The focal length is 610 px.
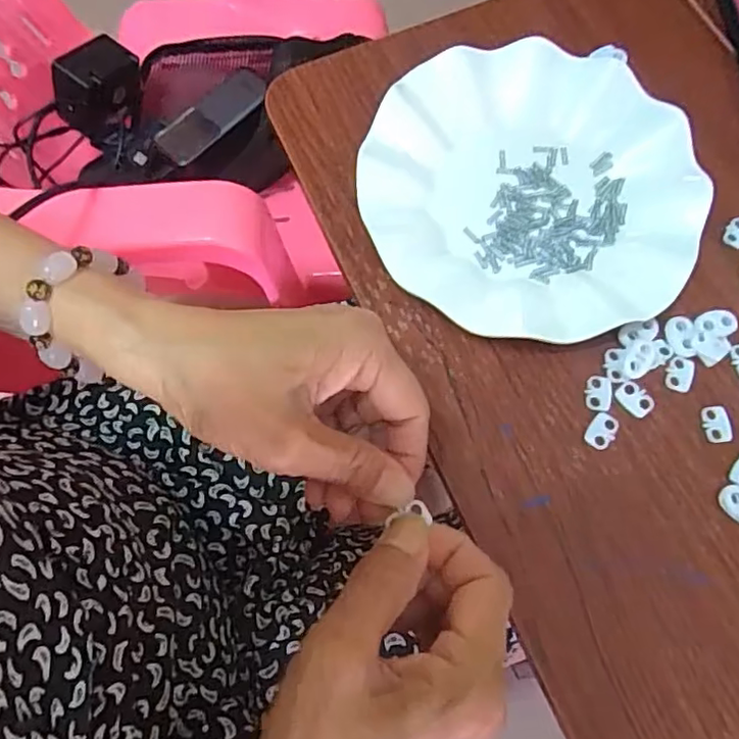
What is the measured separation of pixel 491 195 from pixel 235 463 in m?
0.249

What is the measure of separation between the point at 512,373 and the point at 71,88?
21.28 inches

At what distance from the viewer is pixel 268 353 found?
21.9cm

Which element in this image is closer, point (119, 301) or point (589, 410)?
point (119, 301)

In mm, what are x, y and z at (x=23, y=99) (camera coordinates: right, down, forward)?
(-343, -268, 603)

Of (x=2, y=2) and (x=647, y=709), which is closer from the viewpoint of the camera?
(x=647, y=709)

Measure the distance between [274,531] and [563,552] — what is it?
18.5 cm

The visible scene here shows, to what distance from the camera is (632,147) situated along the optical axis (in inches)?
14.05

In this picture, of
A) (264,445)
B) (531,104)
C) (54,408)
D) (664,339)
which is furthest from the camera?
(54,408)

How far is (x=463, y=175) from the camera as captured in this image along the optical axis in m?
0.357

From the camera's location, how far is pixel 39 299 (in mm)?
228

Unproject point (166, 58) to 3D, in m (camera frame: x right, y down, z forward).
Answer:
(-0.223, -0.342, 0.669)

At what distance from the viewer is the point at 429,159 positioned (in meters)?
0.357

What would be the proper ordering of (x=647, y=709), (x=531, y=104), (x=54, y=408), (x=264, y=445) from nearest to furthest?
(x=264, y=445)
(x=647, y=709)
(x=531, y=104)
(x=54, y=408)

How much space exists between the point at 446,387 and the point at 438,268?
6.5cm

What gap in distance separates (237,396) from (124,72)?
0.551 metres

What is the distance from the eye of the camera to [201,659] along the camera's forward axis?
0.344 metres

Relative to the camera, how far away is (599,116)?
1.196 ft

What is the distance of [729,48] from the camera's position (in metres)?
0.396

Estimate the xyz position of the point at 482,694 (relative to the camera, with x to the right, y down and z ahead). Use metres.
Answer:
(0.036, 0.105, 0.196)

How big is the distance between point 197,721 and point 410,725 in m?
0.193

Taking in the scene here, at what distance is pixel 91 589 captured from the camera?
0.278m

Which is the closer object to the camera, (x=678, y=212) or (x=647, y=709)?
(x=647, y=709)
